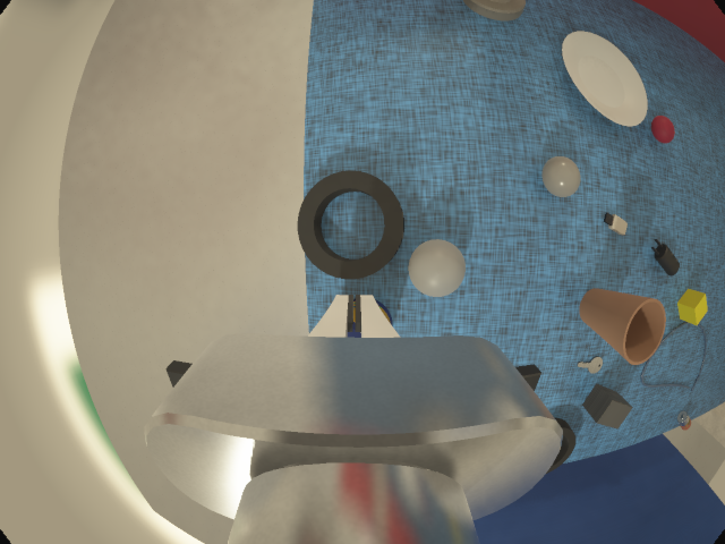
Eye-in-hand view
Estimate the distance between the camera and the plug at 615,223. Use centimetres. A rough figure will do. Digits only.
23
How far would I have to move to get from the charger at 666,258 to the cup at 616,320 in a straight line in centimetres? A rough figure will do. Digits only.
17
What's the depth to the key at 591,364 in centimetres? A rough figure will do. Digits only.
26
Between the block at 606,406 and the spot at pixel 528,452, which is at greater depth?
block at 606,406
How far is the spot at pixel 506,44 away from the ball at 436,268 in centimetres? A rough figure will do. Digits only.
31
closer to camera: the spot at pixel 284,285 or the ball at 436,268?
ball at 436,268
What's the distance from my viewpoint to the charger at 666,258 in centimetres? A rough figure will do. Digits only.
20
